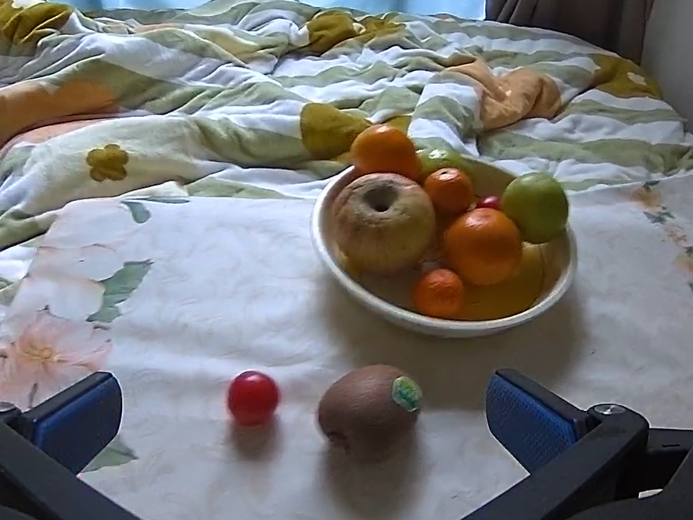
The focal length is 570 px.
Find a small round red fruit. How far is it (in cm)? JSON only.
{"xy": [254, 397], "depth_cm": 31.3}
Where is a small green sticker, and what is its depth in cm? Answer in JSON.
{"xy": [407, 395], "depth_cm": 29.8}
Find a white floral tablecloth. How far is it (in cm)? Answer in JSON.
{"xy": [212, 294], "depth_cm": 40.0}
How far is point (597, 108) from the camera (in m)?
0.95
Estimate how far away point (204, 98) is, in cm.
94.0
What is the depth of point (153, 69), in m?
0.94
